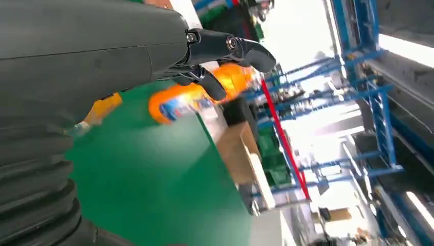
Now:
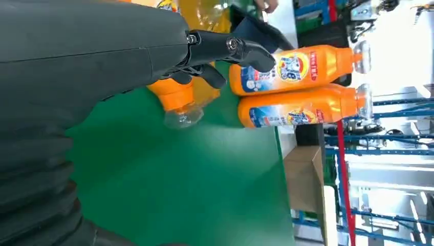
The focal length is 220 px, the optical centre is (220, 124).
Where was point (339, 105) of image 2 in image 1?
[232, 83]
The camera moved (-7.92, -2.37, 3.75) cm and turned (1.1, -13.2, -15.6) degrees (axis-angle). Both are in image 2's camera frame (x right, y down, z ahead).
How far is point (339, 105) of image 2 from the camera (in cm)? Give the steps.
Match in image 1: (232, 83)
Lens distortion: small
Without the rotation = (232, 83) rotated by (-1.1, 13.2, 15.6) degrees = (294, 98)
Disparity in x = 294 - 339 = -45 px
Pixels from centre = 294 - 220 = 74 px
Depth = (focal length * move right - pixels from centre * move ahead) / disparity = (220 * (-7.92) - 74 * 3.75) / (-45) = (-1742.4 - 277.5) / (-45) = -2019.9 / (-45) = 44.9 cm
